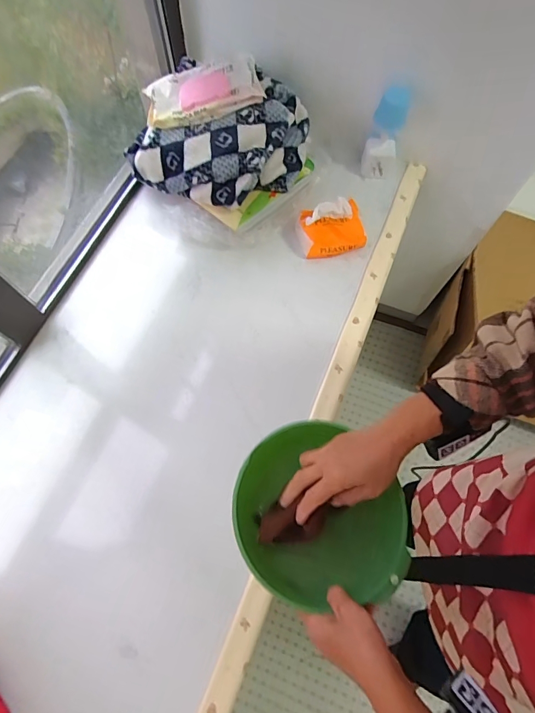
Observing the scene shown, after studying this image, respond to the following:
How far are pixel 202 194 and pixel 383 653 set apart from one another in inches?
26.59

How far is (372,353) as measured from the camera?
4.124ft

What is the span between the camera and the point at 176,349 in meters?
0.670

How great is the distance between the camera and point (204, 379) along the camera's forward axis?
66.4 cm

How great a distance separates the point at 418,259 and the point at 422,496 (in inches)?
24.24

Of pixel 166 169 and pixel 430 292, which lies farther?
pixel 430 292

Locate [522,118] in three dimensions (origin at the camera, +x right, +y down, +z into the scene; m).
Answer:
(0.434, -0.404, 0.671)

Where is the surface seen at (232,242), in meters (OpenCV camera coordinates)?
(-0.063, -0.205, 0.708)

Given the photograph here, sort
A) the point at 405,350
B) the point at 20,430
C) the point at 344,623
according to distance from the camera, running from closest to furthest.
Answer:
the point at 344,623, the point at 20,430, the point at 405,350

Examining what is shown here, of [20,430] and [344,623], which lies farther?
[20,430]

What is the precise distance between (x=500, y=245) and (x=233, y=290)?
46.49 inches

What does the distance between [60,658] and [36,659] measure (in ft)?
0.097

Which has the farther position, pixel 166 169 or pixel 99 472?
pixel 166 169

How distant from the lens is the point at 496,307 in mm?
1309

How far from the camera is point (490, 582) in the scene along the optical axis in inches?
15.48

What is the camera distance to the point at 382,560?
0.441 metres

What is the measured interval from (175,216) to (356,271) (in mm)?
334

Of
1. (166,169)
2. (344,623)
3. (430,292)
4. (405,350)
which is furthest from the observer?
(405,350)

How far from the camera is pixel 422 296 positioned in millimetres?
1139

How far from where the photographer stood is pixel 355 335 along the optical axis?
0.671m

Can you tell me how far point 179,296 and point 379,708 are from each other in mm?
593

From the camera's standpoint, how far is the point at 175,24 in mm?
680

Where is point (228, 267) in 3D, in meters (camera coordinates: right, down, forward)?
(-0.070, -0.158, 0.703)
